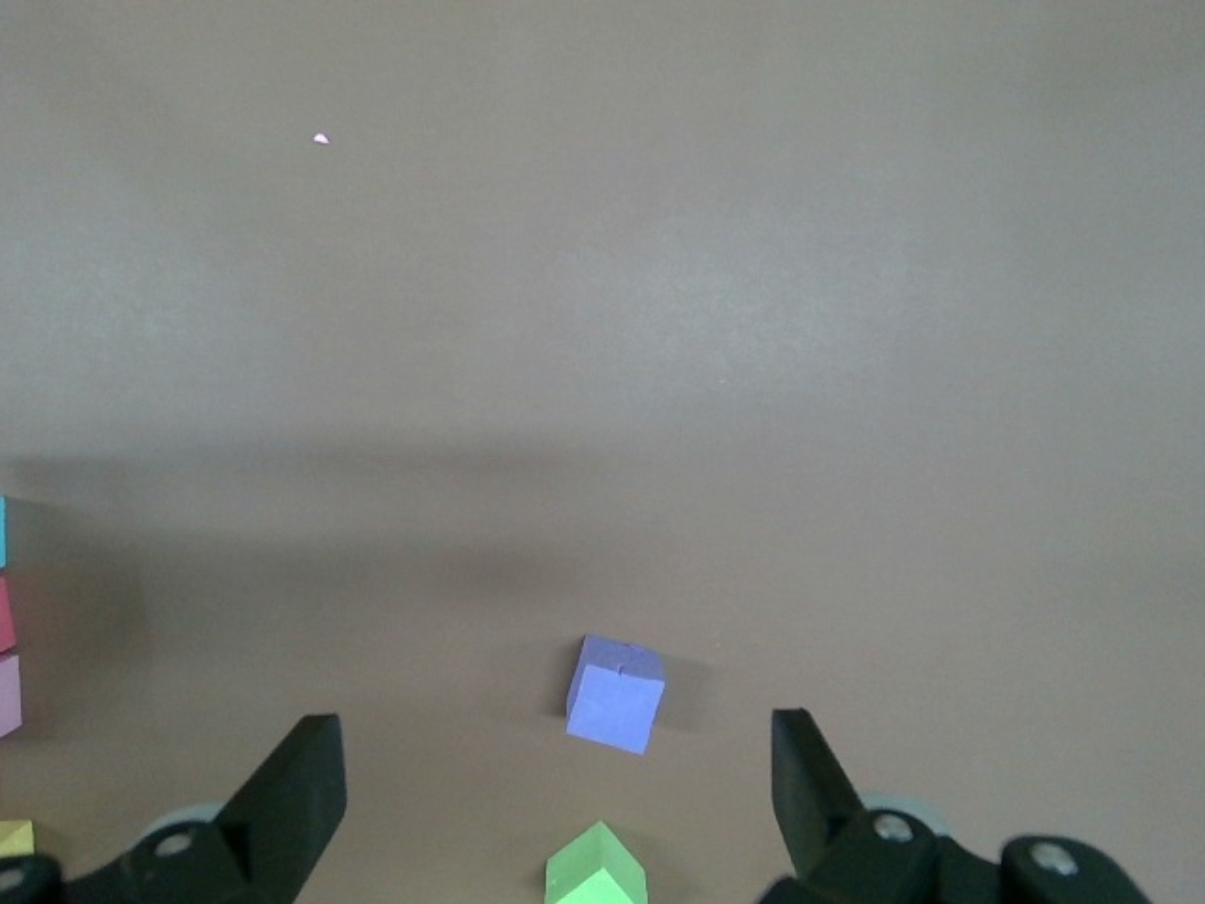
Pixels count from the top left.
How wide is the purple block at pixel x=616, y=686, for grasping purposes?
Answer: My estimate is 65 mm.
